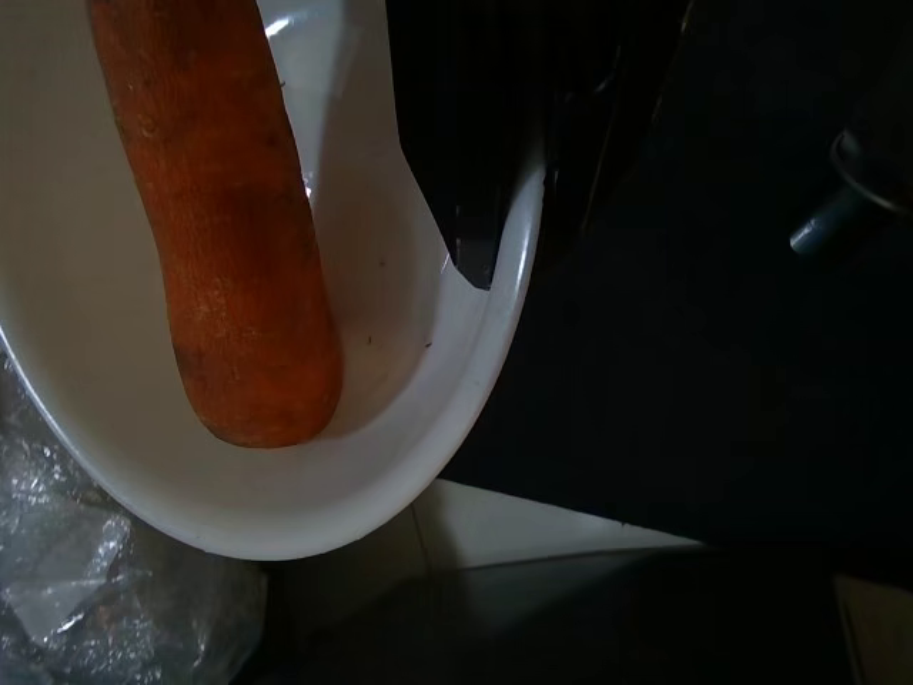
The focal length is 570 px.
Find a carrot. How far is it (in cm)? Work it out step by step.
Location: (227, 213)
Edge pixels: (153, 232), (305, 193)
Size in the image = sqrt((305 - 153)^2 + (232 - 193)^2) = 157 px
Actual size ≈ 3.0 cm
Distance = focal length * actual size / size in the image = 570 * 3.0 / 157 = 10.9 cm
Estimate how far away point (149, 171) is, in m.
0.104
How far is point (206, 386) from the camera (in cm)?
11.5
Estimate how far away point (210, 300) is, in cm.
10.9
